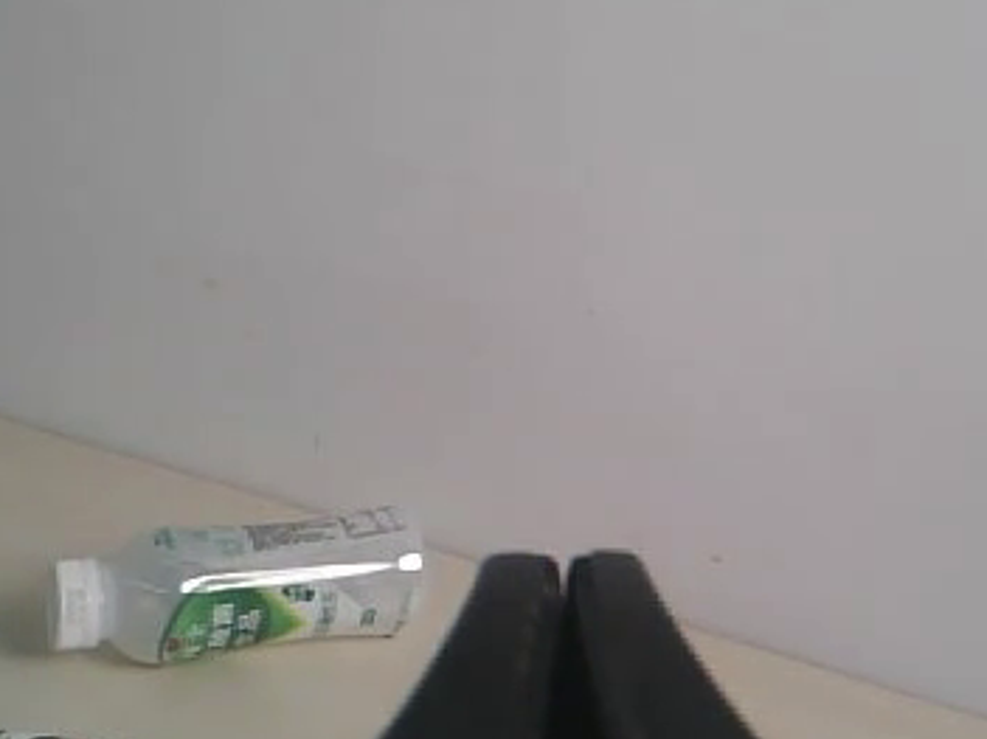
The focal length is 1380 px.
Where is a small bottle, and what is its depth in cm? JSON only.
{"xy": [186, 591], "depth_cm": 63.8}
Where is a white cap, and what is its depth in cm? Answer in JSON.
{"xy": [82, 583], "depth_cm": 63.3}
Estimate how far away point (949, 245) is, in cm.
66.9
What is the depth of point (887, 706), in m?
0.71
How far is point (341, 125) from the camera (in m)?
0.76
